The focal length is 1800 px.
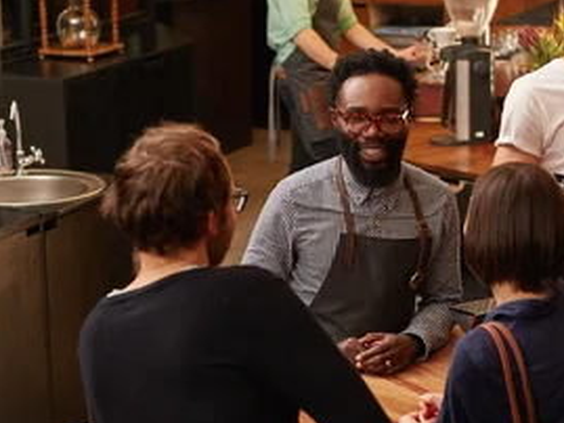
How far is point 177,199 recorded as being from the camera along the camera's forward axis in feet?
8.02

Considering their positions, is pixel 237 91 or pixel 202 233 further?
pixel 237 91

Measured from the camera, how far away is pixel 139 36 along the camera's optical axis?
8.44m

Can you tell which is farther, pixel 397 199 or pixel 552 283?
pixel 397 199

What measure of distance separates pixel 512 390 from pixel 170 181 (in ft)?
1.94

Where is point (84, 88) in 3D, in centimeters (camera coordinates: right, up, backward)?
(-81, 51, -743)

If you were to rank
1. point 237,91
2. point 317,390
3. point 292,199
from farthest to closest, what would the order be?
point 237,91 → point 292,199 → point 317,390

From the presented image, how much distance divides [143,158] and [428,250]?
1.29 metres

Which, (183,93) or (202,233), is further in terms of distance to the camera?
(183,93)

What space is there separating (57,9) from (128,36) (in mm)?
356

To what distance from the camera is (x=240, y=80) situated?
411 inches

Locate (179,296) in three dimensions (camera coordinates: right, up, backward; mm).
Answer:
(-135, -111, -2356)

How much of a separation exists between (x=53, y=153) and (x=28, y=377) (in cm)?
231

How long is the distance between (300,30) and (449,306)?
404 cm

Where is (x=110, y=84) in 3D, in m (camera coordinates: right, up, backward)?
(-0.73, 0.54, -7.63)

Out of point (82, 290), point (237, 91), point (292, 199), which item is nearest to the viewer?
point (292, 199)

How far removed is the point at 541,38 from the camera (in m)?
6.29

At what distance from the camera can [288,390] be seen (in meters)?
2.34

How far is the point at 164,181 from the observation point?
2.45m

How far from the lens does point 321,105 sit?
692cm

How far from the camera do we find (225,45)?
10.3 meters

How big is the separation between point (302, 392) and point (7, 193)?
340 cm

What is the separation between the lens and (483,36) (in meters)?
7.21
